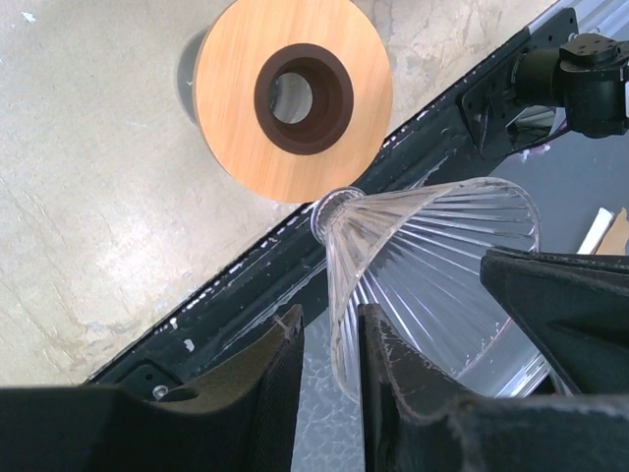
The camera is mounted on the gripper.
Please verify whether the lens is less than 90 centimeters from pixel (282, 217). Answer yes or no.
Yes

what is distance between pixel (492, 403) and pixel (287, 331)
Close to 86 millimeters.

